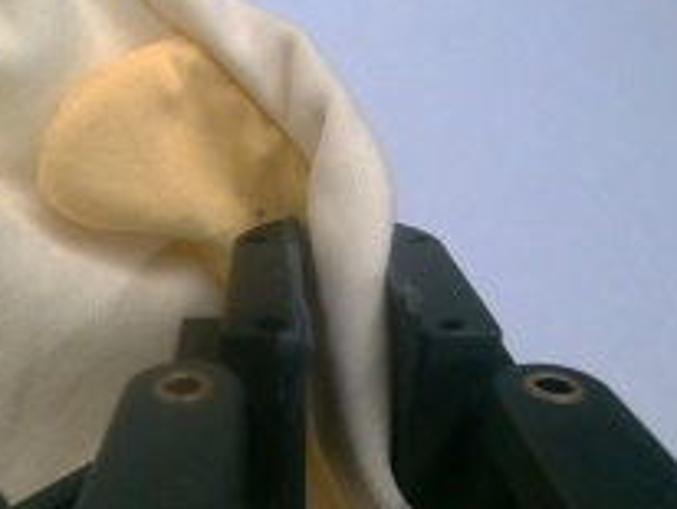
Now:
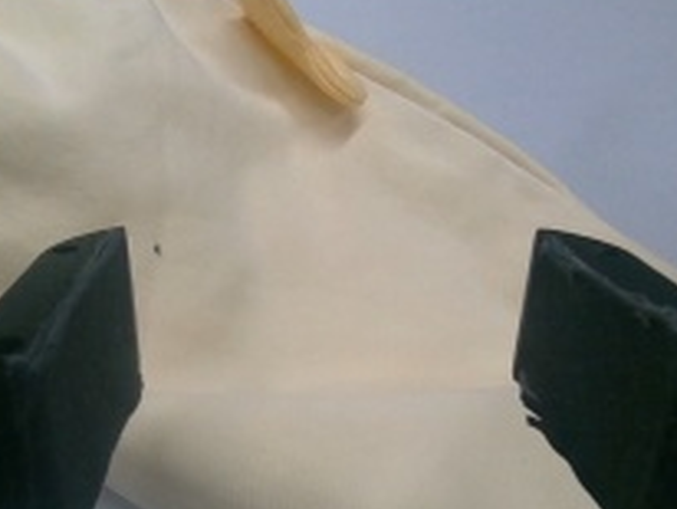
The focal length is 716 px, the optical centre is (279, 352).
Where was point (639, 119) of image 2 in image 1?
out of view
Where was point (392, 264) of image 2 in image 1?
out of view
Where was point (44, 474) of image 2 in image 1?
on the gripper
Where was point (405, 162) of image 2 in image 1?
hidden
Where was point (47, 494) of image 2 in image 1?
on the gripper
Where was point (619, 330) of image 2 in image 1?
on the gripper
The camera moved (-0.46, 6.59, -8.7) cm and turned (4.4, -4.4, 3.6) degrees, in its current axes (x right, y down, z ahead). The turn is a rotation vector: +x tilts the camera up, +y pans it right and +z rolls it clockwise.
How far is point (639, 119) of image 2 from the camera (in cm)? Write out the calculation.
Same point in image 1: out of view, so can't triangulate
Depth by eye ≈ 30.5 cm
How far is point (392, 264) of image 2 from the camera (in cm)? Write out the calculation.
Same point in image 1: out of view, so can't triangulate
Depth by eye ≈ 19.4 cm
